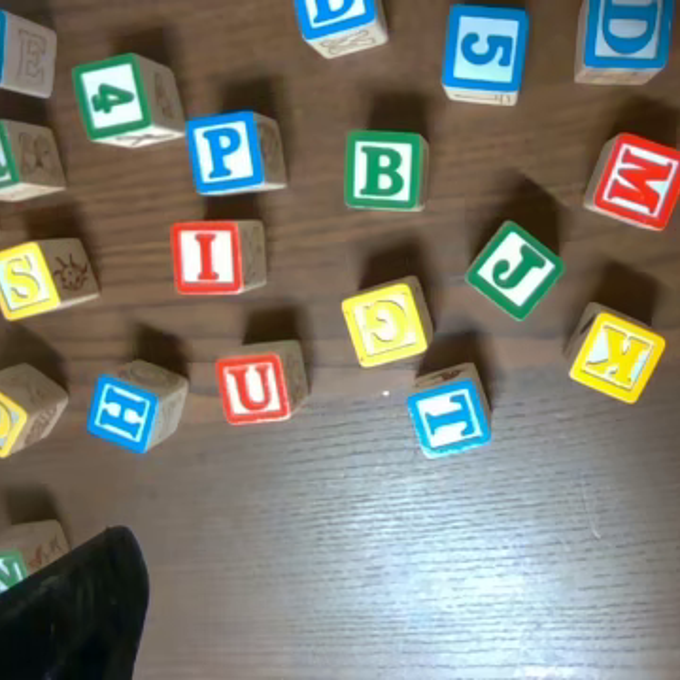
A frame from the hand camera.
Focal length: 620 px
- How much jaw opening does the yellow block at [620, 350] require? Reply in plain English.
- My estimate is 2.9 centimetres.
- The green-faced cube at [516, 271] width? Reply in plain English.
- Roughly 3.0 centimetres.
